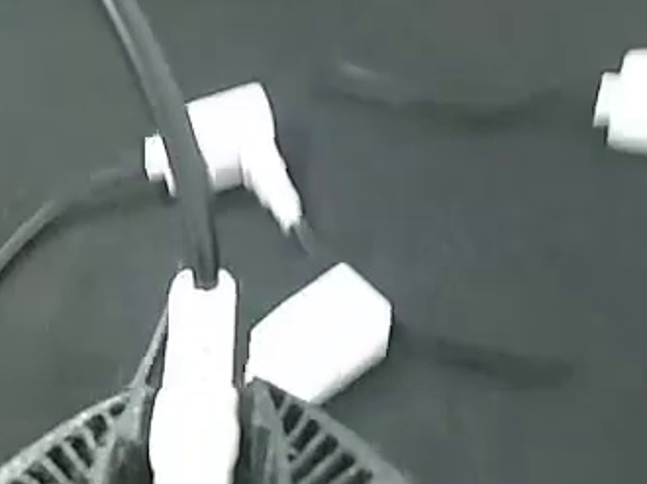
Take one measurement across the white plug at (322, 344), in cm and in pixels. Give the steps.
True span: about 3.7 cm
Edges: (288, 300), (350, 381)
Apparent span = sqrt((350 - 288)^2 + (381 - 300)^2) = 102 px
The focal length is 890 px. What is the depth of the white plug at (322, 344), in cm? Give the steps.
Depth = focal length * true span / apparent span = 890 * 3.7 / 102 = 32.3 cm
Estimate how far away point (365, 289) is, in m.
0.335
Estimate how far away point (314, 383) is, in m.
0.316
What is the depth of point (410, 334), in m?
0.337
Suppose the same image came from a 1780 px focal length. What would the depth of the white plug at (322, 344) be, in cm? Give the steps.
Depth = focal length * true span / apparent span = 1780 * 3.7 / 102 = 64.6 cm
